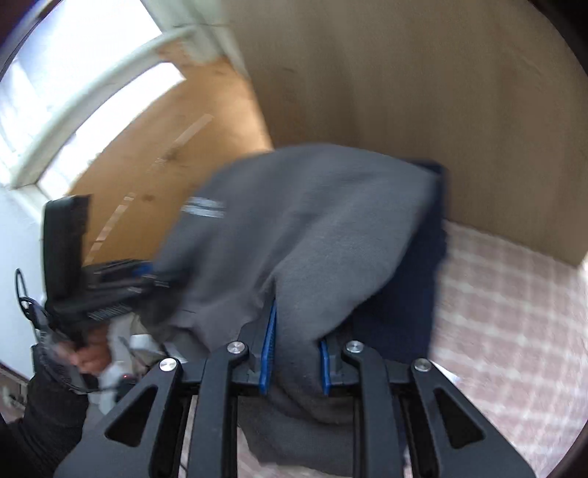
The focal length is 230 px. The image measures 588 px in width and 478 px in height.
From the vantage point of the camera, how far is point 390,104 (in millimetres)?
213

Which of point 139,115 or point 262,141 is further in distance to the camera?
point 262,141

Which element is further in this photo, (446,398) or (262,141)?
(262,141)

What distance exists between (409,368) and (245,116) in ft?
1.34

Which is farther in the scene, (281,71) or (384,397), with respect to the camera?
(281,71)

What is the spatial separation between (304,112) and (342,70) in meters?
0.09

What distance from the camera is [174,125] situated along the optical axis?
26.5 centimetres

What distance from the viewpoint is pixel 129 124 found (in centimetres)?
21.8

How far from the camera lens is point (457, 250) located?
0.23m

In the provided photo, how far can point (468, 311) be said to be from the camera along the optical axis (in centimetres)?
18.4

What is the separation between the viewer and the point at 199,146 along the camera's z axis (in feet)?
0.99

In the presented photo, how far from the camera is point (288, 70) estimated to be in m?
0.25

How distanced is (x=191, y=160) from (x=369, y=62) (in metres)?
0.28

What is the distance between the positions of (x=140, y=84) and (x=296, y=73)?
0.774 feet

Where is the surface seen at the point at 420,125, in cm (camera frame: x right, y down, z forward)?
(14.7, -14.0, 20.7)

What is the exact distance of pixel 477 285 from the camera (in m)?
0.19

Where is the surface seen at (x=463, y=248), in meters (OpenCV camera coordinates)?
(0.210, 0.004, 0.224)
